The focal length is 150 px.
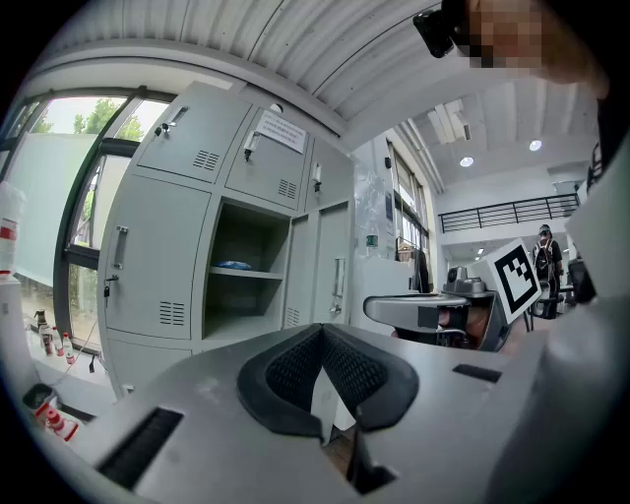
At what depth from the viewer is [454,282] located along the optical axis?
0.143m

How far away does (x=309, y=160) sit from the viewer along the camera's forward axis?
23.46 inches

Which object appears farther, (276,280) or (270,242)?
(270,242)

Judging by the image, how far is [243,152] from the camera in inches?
16.72

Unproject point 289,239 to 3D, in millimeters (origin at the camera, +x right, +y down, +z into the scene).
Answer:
(-96, -41, 514)

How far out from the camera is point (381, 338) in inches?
2.94

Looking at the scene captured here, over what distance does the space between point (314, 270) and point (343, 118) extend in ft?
6.251

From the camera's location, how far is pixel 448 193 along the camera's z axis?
15.623 ft

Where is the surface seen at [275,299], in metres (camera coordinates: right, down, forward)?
(-0.171, 0.198, 0.578)

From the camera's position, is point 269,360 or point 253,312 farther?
point 253,312

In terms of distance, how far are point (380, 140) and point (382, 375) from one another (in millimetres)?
3198

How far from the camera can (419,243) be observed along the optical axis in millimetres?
3794

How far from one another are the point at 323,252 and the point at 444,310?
0.316m

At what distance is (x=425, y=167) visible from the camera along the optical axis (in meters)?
4.295

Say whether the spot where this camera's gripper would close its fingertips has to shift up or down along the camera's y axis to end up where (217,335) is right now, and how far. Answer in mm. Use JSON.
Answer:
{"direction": "down", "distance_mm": 205}

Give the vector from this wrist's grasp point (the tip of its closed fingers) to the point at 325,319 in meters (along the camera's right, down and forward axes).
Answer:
(0.012, 0.116, 0.240)

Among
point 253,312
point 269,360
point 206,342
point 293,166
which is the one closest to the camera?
point 269,360

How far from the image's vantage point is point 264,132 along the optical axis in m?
0.468

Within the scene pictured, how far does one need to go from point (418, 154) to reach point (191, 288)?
19.807 feet

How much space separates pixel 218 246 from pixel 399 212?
3402 millimetres

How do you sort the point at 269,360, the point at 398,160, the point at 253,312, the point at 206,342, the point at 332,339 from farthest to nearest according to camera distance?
1. the point at 398,160
2. the point at 253,312
3. the point at 206,342
4. the point at 332,339
5. the point at 269,360

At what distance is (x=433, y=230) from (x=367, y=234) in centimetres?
554.3

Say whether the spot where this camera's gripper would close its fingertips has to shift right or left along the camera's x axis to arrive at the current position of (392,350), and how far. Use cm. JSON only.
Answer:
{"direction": "right", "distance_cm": 2.9}

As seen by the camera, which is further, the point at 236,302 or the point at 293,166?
the point at 236,302

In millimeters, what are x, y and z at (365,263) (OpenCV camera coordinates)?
(236, 58, 702)

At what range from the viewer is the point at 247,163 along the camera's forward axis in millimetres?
433

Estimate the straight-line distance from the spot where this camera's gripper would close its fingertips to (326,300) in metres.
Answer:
0.261
